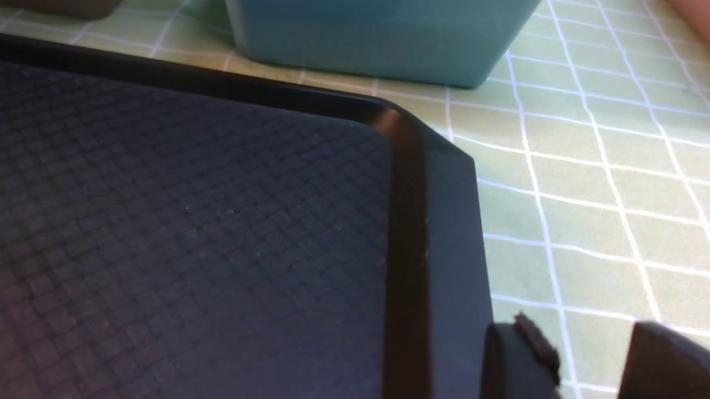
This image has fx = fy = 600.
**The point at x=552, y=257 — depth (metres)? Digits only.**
0.312

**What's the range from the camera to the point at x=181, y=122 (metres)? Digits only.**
0.341

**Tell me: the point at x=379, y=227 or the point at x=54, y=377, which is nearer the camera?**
point at x=54, y=377

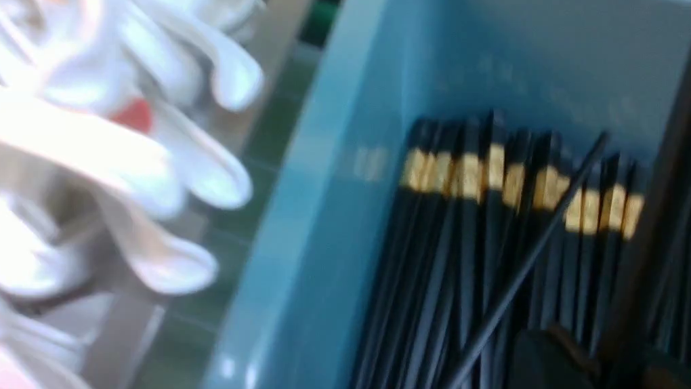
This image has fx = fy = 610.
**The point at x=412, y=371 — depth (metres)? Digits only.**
0.235

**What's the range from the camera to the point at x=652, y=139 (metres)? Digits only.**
0.269

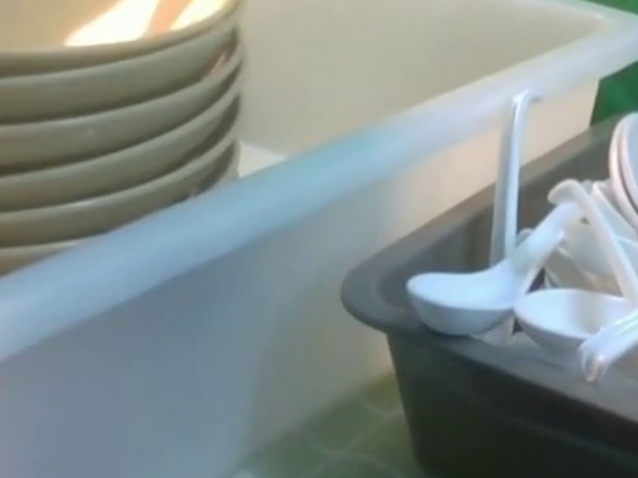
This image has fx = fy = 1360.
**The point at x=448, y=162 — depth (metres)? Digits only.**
0.623

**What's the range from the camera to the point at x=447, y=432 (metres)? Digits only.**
0.582

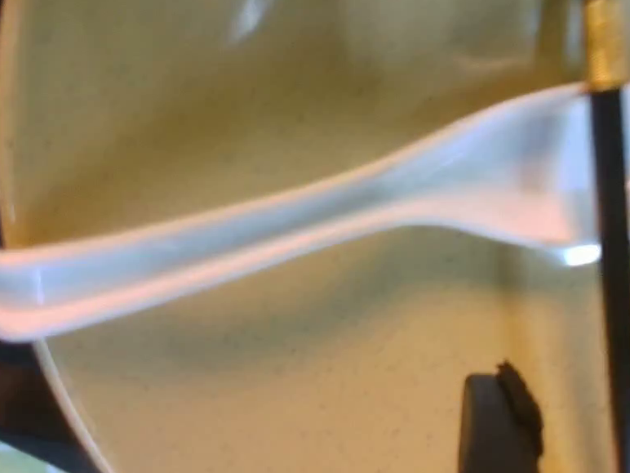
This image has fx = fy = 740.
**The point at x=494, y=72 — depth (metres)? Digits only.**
0.182

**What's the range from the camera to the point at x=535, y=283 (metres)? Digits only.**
0.200

